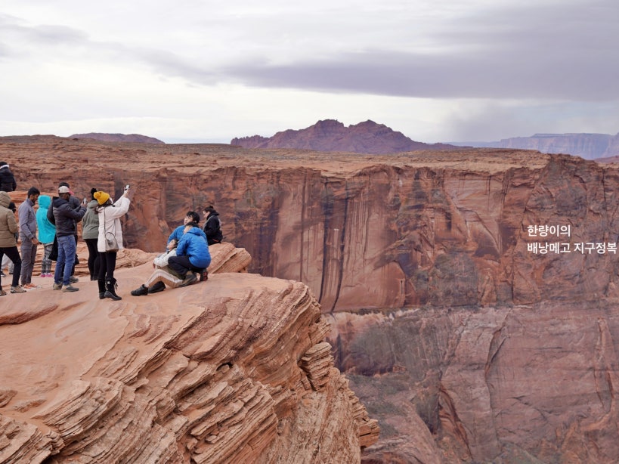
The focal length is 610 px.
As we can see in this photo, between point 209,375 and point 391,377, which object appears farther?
point 391,377

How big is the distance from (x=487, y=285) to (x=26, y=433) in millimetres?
41189

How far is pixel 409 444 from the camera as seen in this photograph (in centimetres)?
3282

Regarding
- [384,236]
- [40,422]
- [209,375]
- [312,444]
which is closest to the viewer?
[40,422]

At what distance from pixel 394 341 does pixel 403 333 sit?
961 millimetres

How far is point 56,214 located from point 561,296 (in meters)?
41.5

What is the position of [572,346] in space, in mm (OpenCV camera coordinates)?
(18609, 8103, 43685)

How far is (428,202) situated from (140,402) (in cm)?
3771

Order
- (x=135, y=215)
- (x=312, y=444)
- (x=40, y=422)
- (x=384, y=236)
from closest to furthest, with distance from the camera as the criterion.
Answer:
(x=40, y=422) < (x=312, y=444) < (x=135, y=215) < (x=384, y=236)

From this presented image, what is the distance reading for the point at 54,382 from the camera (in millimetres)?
8756

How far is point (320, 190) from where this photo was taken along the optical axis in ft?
141

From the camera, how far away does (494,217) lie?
45566 millimetres

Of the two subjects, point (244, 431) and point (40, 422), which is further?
point (244, 431)

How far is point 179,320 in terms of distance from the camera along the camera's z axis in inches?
422

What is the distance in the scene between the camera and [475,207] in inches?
1784

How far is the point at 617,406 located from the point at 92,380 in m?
41.4

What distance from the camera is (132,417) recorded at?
8.72m

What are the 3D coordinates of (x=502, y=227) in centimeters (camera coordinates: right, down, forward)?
(1431, -31, 4576)

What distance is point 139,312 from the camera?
35.9 ft

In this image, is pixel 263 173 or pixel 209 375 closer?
pixel 209 375

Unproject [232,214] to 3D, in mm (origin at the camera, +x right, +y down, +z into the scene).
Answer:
(-5160, -1138, 40883)

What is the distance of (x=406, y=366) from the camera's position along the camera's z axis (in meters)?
41.8

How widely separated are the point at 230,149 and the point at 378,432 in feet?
182
